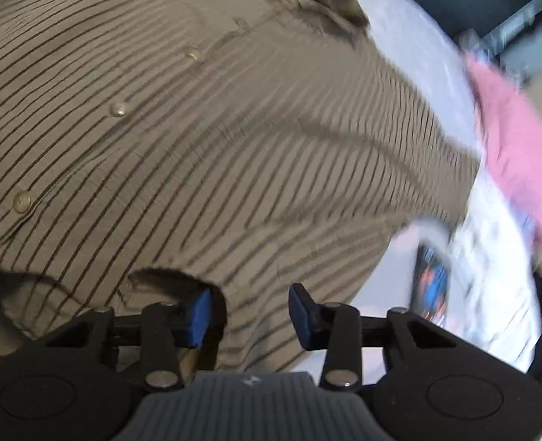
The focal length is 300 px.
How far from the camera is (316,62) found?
0.37 m

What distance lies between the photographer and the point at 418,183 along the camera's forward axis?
394 millimetres

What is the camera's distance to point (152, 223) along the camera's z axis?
0.644 feet

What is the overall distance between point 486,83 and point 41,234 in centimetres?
129.6

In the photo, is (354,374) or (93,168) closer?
(354,374)

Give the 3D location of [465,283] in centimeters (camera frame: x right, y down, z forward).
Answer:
(28.6, 9.2, 37.5)

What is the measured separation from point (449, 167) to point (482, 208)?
100 mm

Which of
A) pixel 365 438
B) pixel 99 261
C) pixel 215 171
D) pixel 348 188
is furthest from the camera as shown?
pixel 348 188

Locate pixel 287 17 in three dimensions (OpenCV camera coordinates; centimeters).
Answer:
(3.0, -29.5, 37.6)

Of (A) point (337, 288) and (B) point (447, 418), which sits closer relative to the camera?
(B) point (447, 418)

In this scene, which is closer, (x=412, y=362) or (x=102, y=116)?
(x=412, y=362)

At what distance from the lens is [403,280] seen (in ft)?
1.05

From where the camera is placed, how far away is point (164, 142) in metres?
0.22

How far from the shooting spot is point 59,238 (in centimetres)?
15.9

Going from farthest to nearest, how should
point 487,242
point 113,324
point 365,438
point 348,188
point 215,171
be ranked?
1. point 487,242
2. point 348,188
3. point 215,171
4. point 113,324
5. point 365,438

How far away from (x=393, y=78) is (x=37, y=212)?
57.7cm

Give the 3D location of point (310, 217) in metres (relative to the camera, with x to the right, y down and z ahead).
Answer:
(0.035, -0.002, 0.270)

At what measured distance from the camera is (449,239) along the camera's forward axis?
396 mm

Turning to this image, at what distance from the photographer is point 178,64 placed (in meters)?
0.25

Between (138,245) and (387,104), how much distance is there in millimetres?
419

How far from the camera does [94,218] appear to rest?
6.90 inches

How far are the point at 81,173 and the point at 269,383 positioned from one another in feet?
0.62

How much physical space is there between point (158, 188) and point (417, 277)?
29.6 cm
